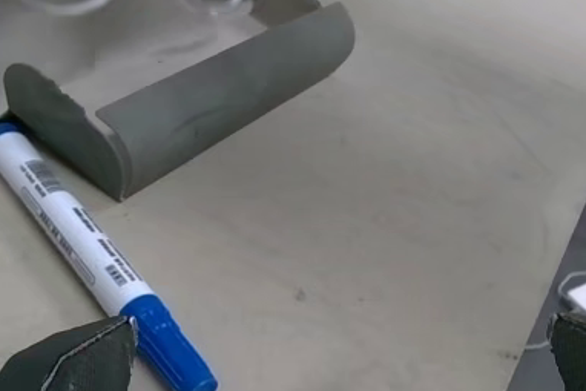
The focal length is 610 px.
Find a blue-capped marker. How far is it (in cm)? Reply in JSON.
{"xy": [118, 289], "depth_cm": 13.4}
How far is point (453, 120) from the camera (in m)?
0.241
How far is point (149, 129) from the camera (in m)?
0.165
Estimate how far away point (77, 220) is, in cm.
14.8
